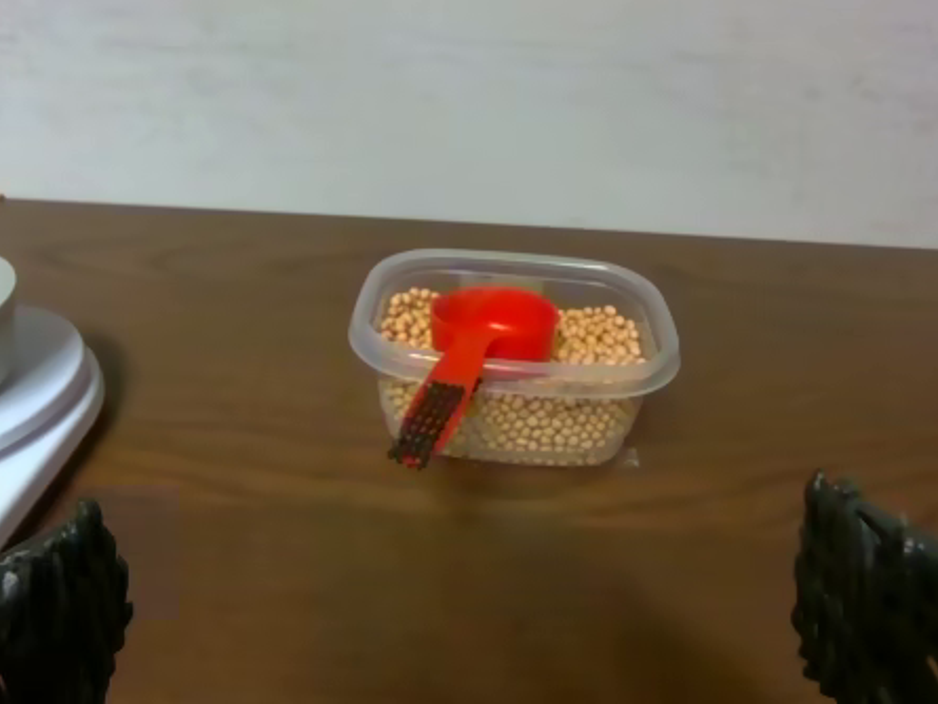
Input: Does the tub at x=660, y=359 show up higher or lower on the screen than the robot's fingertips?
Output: Higher.
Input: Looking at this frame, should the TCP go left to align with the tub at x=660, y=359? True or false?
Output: False.
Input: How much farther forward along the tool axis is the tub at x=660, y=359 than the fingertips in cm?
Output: 20.3
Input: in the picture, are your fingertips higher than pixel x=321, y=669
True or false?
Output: True.
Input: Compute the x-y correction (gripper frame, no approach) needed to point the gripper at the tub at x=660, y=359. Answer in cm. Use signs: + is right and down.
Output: 9.7, 7.3
